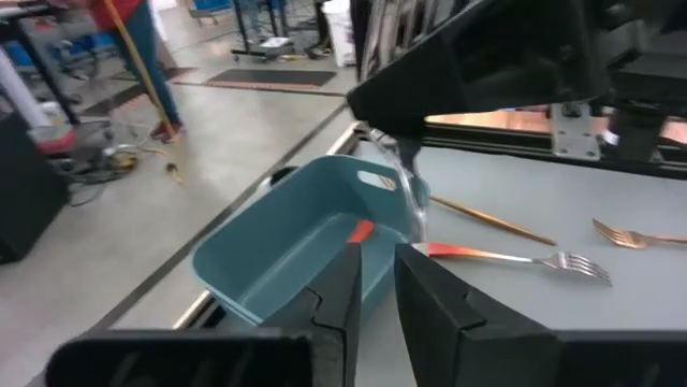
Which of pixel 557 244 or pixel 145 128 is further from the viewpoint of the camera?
pixel 145 128

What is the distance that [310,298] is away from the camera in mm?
69

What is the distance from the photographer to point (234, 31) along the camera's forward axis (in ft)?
16.594

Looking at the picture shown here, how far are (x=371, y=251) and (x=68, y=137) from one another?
2983 mm

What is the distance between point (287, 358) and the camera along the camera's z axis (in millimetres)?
35

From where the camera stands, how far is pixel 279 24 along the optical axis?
4.427 meters

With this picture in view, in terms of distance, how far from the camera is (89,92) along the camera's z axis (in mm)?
3296

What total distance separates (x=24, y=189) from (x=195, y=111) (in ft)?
4.908

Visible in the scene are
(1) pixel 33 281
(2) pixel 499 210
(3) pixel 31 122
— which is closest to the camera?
(2) pixel 499 210

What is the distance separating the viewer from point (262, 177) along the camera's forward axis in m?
2.087

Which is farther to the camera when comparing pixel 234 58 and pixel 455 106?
pixel 234 58

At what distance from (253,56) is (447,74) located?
4.553 meters

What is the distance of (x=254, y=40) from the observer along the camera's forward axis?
4.250m

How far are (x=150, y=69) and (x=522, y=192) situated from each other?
248.4 centimetres

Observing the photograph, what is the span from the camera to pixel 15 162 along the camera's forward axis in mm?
1786

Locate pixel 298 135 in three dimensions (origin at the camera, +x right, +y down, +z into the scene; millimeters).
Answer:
(-340, -431, 2480)

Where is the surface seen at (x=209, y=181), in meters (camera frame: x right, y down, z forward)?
(-0.841, -0.095, 2.132)

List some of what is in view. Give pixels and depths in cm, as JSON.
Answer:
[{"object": "blue-grey plastic bin", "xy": [269, 247], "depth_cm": 35.7}]
